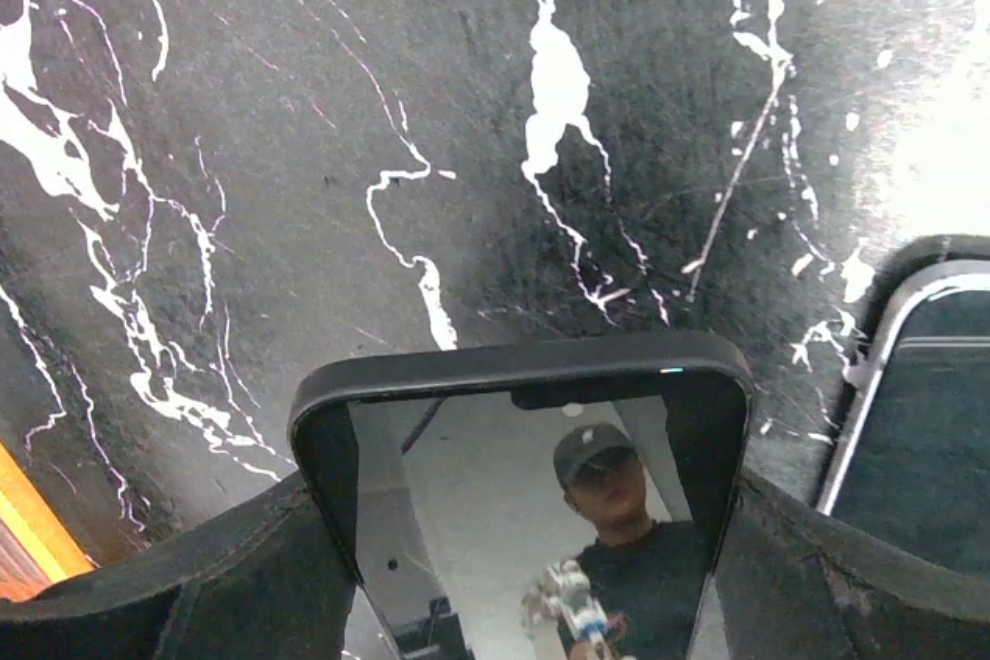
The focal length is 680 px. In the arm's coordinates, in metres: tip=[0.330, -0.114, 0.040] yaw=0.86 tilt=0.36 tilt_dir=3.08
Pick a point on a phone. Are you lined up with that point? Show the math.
Phone: at (519, 468)
Spot straight below the gripper: (536, 461)
Error right in the image ~ 0.005 m (as if seen from straight overhead; perspective puts the point's pixel left of the landing spot)
Error up in the image ~ 0.024 m
Image right, in the arm's axes = (cos(yaw), sin(yaw)) = (cos(0.86), sin(0.86)) = (0.652, 0.758)
Image up, in the arm's axes = (-sin(yaw), cos(yaw)) = (-0.758, 0.652)
Move = error right * image right + error up * image up = 0.005 * (0.652, 0.758) + 0.024 * (-0.758, 0.652) = (-0.015, 0.019) m
New position = tip + move = (0.330, -0.114) + (-0.015, 0.019) = (0.315, -0.095) m
Length of the move = sqrt((-0.015)**2 + 0.019**2) = 0.024 m
Lined up (within 0.02 m)? 0.024 >= 0.02, so no
